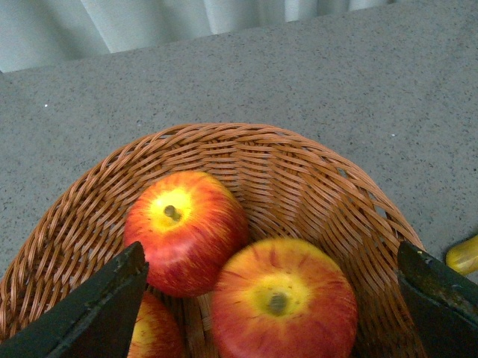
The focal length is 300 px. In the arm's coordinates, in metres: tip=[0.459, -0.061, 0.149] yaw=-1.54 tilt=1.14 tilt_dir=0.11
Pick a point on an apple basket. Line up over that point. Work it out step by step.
Apple basket: at (296, 188)
Where the gripper would land: (271, 279)
Error right in the picture ≈ 0.018 m
Error up in the picture ≈ 0.073 m
Picture right, in the arm's axes = (cos(yaw), sin(yaw)) = (cos(-1.54), sin(-1.54)) = (0.031, -1.000)
Picture up, in the arm's axes = (-sin(yaw), cos(yaw)) = (1.000, 0.031)
Move = error right × picture right + error up × picture up = 0.018 × (0.031, -1.000) + 0.073 × (1.000, 0.031) = (0.074, -0.016) m
Goal = tip + move = (0.459, -0.061) + (0.074, -0.016) = (0.533, -0.077) m
Distance to move = √(0.074² + (-0.016)²) = 0.076 m
Lined up before moving (within 0.02 m)? 0.076 ≥ 0.02, so no
